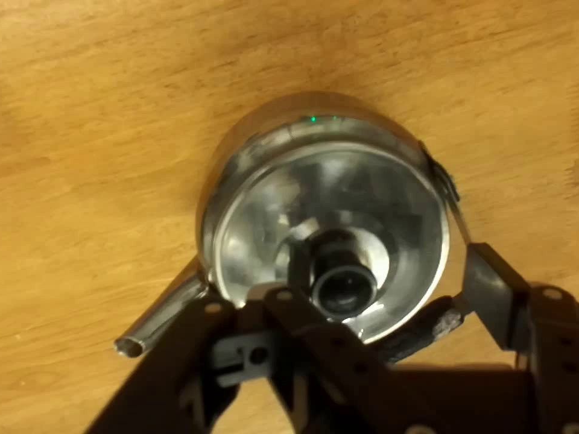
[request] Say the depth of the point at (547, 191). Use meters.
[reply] Its depth is about 0.259 meters.
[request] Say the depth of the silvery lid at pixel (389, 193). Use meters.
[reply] Its depth is about 0.162 meters.
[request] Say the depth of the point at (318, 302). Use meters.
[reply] Its depth is about 0.152 meters.
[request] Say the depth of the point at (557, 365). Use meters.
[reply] Its depth is about 0.085 meters.
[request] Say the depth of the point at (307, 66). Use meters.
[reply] Its depth is about 0.218 meters.
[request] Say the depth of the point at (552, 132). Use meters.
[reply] Its depth is about 0.243 meters.
